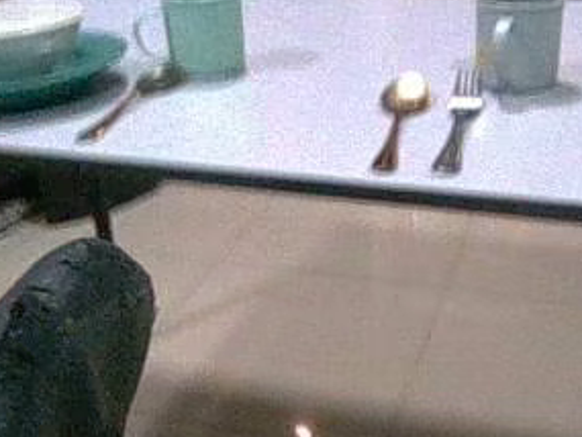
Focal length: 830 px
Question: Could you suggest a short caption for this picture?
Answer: Table set with dishes and utensils

Question: What's the distance from my viewpoint to the fork located at (458, 115) (centimeters)?
Answer: 66.1cm.

Question: The grey mug located at (523, 39) is it farther from camera than the spot at (11, 360)?
Answer: Yes.

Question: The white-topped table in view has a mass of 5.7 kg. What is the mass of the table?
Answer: The table has a mass of 5.7 kg.

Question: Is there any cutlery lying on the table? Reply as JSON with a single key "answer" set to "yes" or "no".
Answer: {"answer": "yes"}

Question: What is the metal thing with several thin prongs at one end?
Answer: A fork

Question: Give the depth of the spoon located at (405, 107) relative to the camera. Give it in centimeters.
Answer: 67.6cm.

